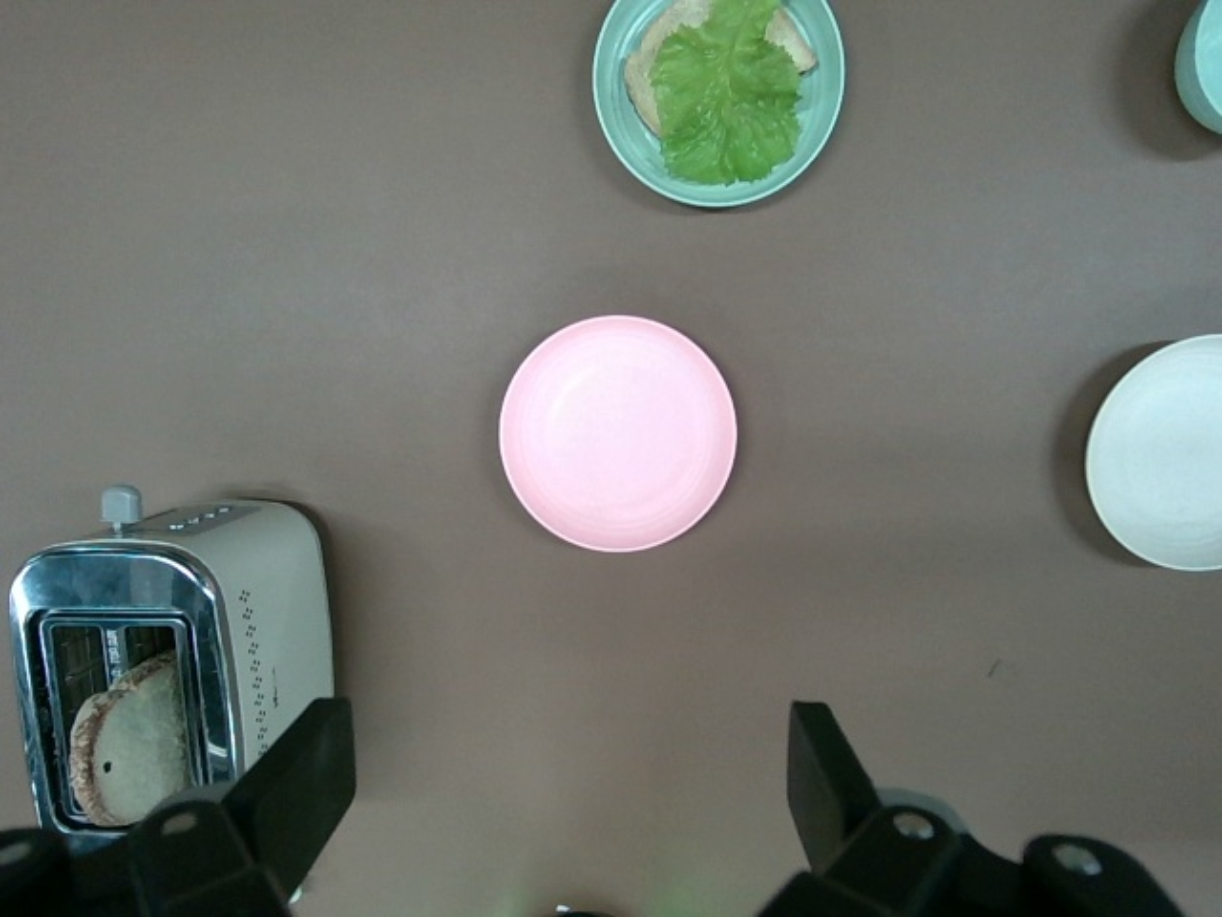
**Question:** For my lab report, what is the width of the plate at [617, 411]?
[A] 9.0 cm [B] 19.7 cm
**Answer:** [B]

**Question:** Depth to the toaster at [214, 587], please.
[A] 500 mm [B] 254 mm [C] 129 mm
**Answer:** [A]

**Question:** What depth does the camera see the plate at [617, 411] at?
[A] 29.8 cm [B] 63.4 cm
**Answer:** [B]

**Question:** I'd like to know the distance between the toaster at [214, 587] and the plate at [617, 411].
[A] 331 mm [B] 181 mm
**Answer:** [A]

